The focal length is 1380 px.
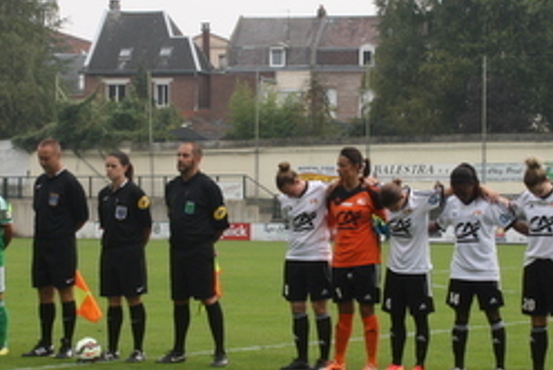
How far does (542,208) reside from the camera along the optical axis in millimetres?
12570

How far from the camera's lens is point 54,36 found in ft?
247

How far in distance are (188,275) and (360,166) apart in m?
2.01

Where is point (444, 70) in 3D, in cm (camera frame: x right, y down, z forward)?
(822, -561, 6720)

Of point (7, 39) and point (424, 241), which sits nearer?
point (424, 241)

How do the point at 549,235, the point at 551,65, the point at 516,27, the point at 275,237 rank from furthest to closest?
the point at 516,27, the point at 551,65, the point at 275,237, the point at 549,235

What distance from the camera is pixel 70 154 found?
187 feet

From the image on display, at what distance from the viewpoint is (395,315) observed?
13.3 metres

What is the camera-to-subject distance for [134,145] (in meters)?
54.2

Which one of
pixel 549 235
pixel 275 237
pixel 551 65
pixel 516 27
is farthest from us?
pixel 516 27

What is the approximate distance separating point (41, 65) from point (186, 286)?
5958cm

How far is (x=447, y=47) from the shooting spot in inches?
2751

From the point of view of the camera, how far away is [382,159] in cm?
4864

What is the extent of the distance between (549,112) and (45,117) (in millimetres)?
26707

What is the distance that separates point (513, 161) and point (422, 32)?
2623 centimetres

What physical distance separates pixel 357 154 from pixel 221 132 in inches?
2515

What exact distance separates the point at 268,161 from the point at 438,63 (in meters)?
20.2

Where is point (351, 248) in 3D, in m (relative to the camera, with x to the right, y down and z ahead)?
(0.72, 0.61, 13.29)

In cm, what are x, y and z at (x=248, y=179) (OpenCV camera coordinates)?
(-103, -21, 5106)

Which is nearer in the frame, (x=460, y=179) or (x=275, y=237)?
(x=460, y=179)

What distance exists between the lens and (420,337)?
13.3 meters

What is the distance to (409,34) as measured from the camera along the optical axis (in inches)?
2818

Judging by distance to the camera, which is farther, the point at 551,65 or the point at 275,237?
the point at 551,65
